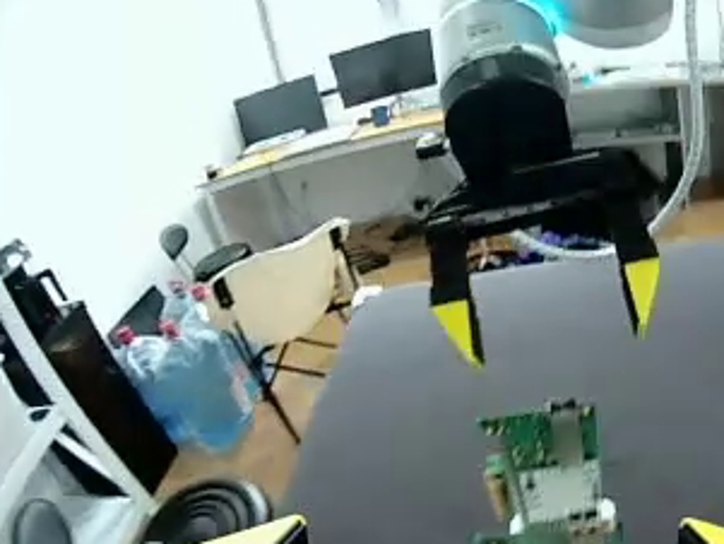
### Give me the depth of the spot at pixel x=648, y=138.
Seen from the camera, the spot at pixel x=648, y=138 lies at a depth of 225.7 centimeters.

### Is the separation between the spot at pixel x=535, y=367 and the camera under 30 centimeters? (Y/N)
N

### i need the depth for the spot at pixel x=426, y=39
The distance from the camera to the spot at pixel x=426, y=39 is 253.3 centimeters.

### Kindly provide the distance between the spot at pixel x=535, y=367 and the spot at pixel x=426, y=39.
The Euclidean distance from the spot at pixel x=535, y=367 to the spot at pixel x=426, y=39 measures 245.3 centimeters.

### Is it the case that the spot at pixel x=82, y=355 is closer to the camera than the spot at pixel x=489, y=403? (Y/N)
N

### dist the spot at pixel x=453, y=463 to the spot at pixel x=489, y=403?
The straight-line distance between the spot at pixel x=453, y=463 and the spot at pixel x=489, y=403 is 8.0 centimeters.

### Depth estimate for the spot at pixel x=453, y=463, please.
Seen from the camera, the spot at pixel x=453, y=463 lies at a depth of 41.8 centimeters.

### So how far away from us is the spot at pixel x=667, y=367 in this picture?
Along the camera's viewing axis, the spot at pixel x=667, y=367 is 42.2 centimeters out.

